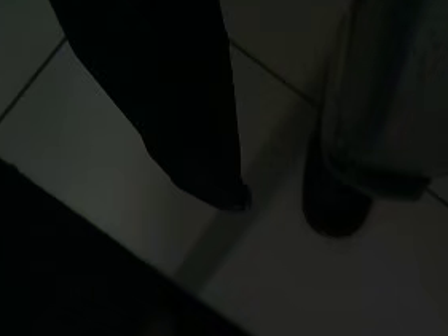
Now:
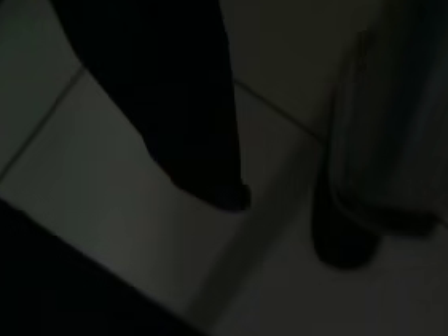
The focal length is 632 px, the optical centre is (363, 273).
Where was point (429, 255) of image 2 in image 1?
[419, 225]
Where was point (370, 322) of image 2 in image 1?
[358, 289]
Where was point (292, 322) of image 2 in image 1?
[281, 287]
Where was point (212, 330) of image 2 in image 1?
[201, 292]
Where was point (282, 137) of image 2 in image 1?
[277, 101]
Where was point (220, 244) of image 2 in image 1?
[211, 206]
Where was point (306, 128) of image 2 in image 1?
[301, 93]
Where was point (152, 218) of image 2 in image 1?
[143, 178]
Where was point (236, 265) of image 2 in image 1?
[227, 228]
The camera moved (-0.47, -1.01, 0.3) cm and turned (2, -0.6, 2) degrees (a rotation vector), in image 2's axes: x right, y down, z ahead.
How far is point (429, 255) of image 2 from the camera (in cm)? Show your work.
Match in image 1: (419, 225)
Lens distortion: small
Without the rotation = (419, 225) rotated by (-2, 0.6, -2) degrees = (424, 245)
Disparity in y = 245 − 255 = -10 px
Pixels from centre = 245 − 273 = -28 px
Depth = (focal length × move down − pixels from centre × move ahead) ÷ disparity = (632 × (-1.01) − (-28) × 0.3) ÷ (-10) = (-638.32 − (-8.4)) ÷ (-10) = -629.92 ÷ (-10) = 63.0 cm
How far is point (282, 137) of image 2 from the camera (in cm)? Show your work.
Match in image 1: (277, 101)
Lens distortion: small
Without the rotation = (277, 101) rotated by (-2, 0.6, -2) degrees = (279, 128)
Disparity in y = 128 − 137 = -9 px, too small to triangulate
Depth by eye ≈ 63.2 cm
